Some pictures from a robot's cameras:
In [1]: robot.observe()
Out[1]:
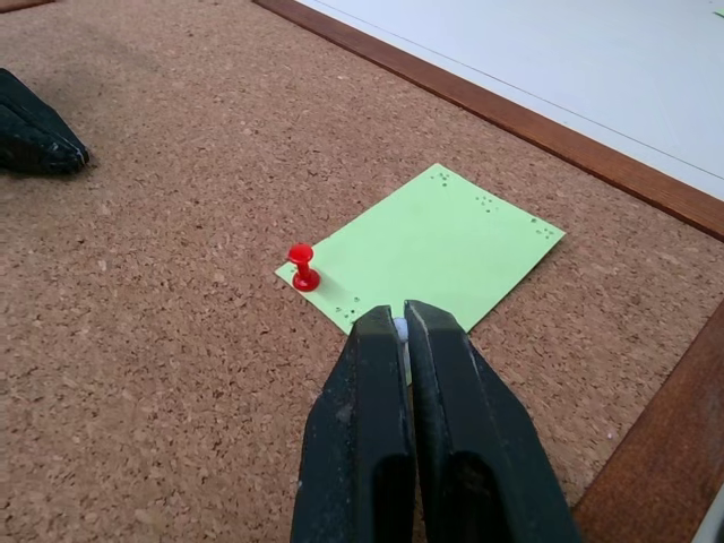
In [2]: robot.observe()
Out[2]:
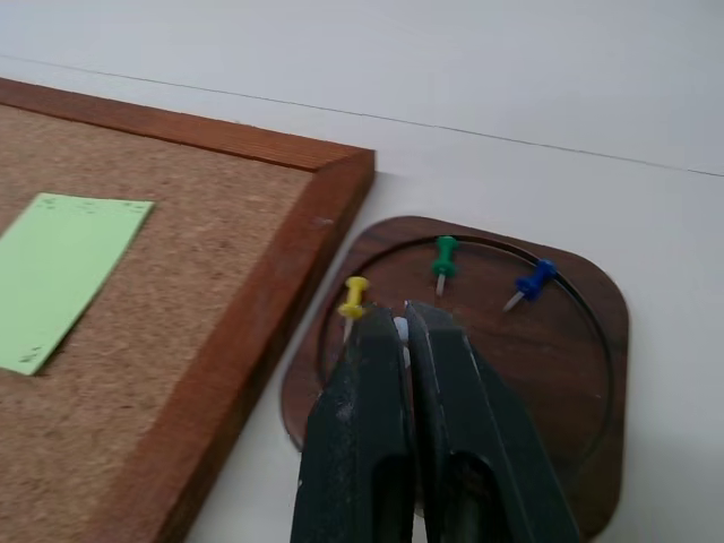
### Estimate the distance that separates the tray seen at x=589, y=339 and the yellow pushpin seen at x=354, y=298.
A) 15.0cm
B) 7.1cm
B) 7.1cm

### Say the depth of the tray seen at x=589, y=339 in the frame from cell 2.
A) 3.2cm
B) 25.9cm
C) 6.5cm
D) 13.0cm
D) 13.0cm

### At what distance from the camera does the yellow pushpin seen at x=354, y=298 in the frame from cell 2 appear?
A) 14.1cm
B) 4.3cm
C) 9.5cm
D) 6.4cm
A) 14.1cm

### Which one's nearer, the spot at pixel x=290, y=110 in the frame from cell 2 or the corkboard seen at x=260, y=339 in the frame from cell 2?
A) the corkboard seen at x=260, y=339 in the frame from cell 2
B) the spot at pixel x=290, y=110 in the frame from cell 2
A) the corkboard seen at x=260, y=339 in the frame from cell 2

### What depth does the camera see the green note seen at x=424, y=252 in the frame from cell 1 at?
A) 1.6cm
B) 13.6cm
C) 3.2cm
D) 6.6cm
B) 13.6cm

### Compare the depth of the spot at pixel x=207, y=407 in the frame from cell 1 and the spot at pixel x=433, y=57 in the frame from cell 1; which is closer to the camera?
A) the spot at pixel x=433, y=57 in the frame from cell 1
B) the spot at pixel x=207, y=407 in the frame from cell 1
B) the spot at pixel x=207, y=407 in the frame from cell 1

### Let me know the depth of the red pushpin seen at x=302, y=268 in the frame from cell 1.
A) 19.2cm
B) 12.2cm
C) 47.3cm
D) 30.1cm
B) 12.2cm

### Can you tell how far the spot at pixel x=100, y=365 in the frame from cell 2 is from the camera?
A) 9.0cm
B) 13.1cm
B) 13.1cm

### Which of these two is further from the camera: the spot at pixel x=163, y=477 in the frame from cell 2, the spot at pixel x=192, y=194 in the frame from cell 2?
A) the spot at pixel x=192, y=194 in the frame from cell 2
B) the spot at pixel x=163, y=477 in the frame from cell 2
A) the spot at pixel x=192, y=194 in the frame from cell 2

